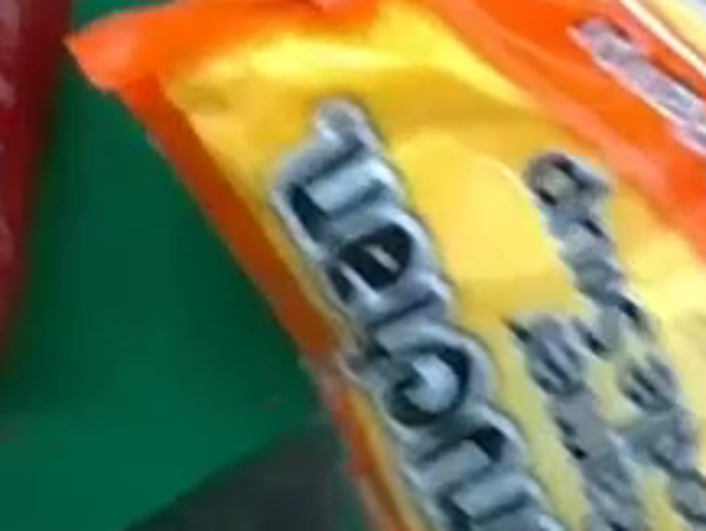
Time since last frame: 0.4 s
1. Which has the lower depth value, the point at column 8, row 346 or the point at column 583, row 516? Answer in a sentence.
The nearer to the camera, of the point at column 8, row 346 and the point at column 583, row 516, is the point at column 583, row 516.
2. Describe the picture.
A blurry close-up shows a shiny packet with large lettering on a green surface, with something red at the left edge.
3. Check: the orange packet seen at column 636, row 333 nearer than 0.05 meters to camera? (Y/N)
N
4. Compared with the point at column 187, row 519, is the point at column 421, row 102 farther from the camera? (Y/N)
Y
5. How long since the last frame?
0.4 s
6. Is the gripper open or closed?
I can't tell, because no gripper fingers are clearly visible.
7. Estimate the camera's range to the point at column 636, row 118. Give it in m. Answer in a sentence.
From the lens, the point at column 636, row 118 is about 0.126 meters away.
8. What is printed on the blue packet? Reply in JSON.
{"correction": "The packet is yellow and orange, not blue", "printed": "large silver-grey letters with dark shading, too blurry to read reliably"}
